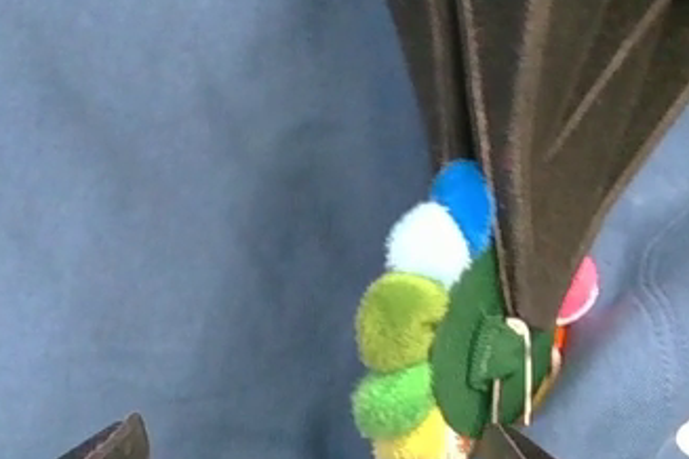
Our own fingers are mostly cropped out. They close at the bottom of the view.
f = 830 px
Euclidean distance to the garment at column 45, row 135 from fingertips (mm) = 120
